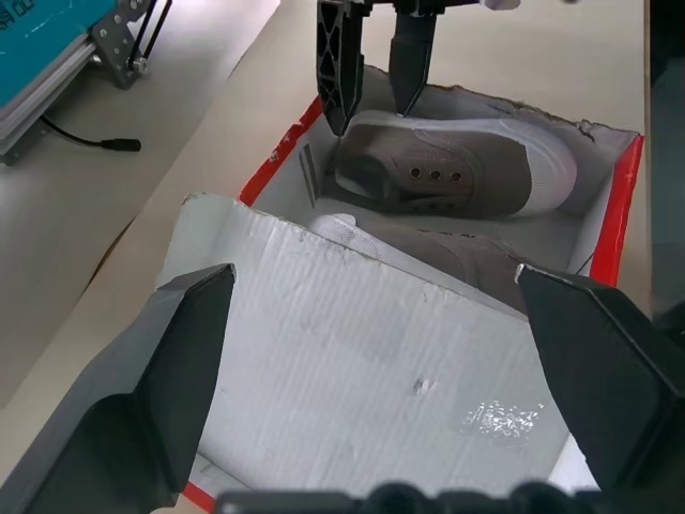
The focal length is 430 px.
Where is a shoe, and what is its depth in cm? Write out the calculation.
Pixel: (462, 168)
Endpoints: (333, 159), (575, 173)
Span in the image = sqrt((575 - 333)**2 + (173 - 159)**2) = 242 px
Actual span ~ 15.7 cm
Depth = focal length * actual span / span in the image = 430 * 15.7 / 242 = 27.9 cm
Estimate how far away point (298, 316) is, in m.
0.214
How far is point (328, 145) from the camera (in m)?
0.300
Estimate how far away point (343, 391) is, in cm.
20.4
